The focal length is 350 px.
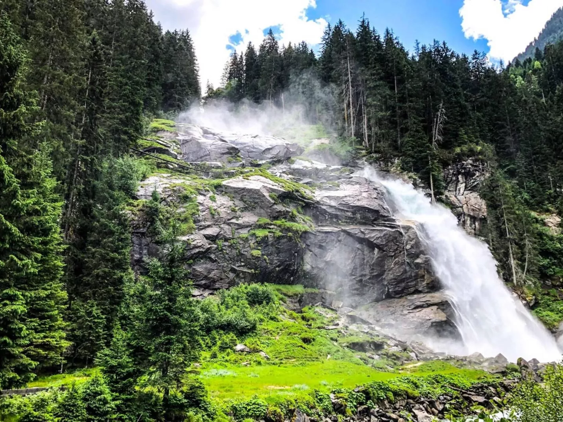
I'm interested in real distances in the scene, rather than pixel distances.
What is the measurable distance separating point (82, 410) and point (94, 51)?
28984 millimetres

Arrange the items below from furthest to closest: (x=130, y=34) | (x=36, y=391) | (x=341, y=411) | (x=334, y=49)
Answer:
1. (x=334, y=49)
2. (x=130, y=34)
3. (x=341, y=411)
4. (x=36, y=391)

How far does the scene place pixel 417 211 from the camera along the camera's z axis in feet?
146

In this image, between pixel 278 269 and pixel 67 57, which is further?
pixel 278 269

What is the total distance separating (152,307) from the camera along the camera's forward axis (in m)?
12.5

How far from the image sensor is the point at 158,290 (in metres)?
13.1

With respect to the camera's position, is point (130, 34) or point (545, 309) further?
point (130, 34)

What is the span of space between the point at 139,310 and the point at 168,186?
21.9 metres

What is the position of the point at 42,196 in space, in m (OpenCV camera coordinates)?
(-9.95, -0.62, 14.53)

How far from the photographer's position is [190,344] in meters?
12.8

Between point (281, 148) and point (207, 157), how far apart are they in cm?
1104

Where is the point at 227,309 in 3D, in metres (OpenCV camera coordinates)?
(-4.03, 7.30, 25.77)

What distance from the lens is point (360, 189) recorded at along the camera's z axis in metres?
40.9

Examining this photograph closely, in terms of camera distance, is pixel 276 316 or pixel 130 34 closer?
pixel 276 316

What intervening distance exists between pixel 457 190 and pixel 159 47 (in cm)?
5815

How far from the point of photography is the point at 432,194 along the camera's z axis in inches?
1914

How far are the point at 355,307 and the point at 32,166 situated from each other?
1120 inches

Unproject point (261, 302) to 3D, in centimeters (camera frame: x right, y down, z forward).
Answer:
(-159, 739, 2812)

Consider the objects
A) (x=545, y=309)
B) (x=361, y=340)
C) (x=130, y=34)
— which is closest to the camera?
(x=361, y=340)

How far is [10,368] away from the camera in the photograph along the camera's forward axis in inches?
422

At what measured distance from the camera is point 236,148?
48.9 meters

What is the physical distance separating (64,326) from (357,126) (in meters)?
55.2

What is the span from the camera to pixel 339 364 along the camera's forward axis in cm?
2148
